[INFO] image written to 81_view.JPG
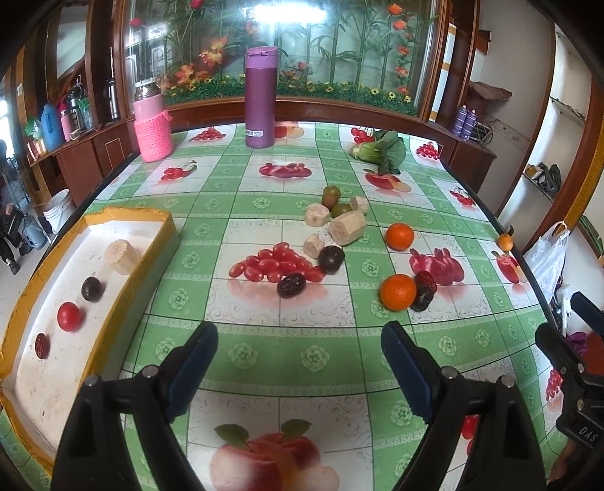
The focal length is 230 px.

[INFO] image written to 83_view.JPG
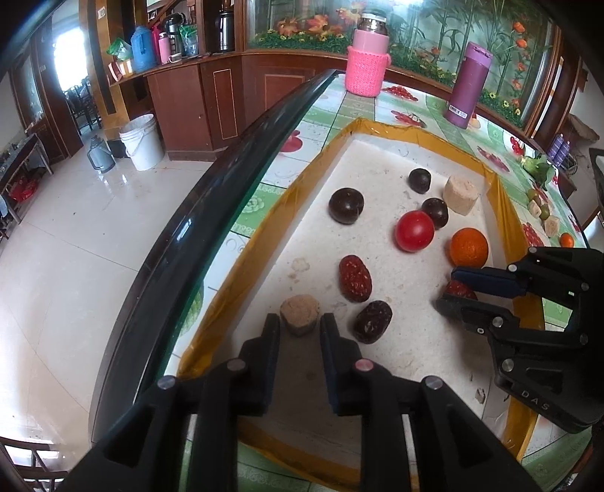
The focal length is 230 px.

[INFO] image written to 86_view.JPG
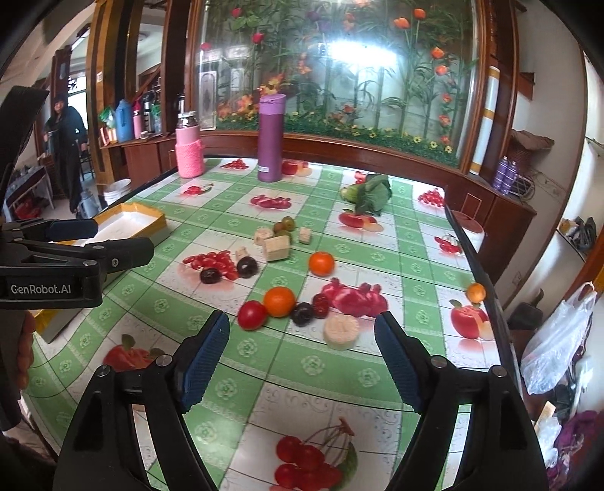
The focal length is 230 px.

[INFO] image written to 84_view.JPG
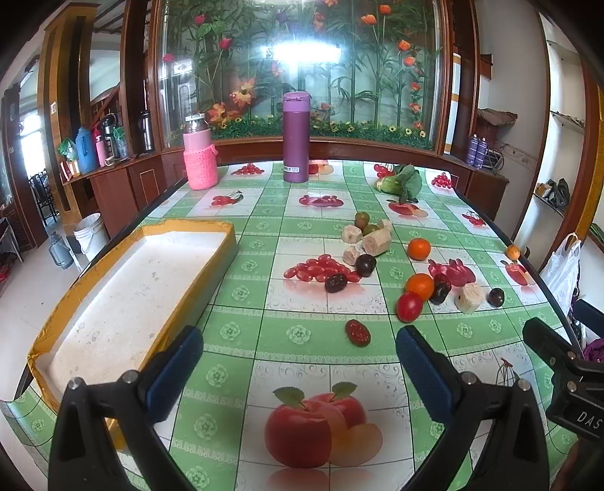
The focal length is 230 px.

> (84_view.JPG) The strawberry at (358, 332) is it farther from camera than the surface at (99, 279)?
Nope.
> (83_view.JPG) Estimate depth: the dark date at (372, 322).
The camera is 0.119 m from the dark date at (372, 322).
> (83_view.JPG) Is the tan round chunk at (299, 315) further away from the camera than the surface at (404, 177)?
Nope.
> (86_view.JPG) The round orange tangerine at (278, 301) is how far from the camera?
I'd say 0.240 m.
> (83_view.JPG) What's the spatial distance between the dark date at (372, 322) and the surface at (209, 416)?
Around 0.094 m, point to point.
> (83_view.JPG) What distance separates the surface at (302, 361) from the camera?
Estimated at 0.118 m.
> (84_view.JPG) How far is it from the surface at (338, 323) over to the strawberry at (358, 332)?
Best guess: 0.030 m.
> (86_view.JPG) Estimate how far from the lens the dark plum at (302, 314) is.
The dark plum at (302, 314) sits about 0.240 m away.
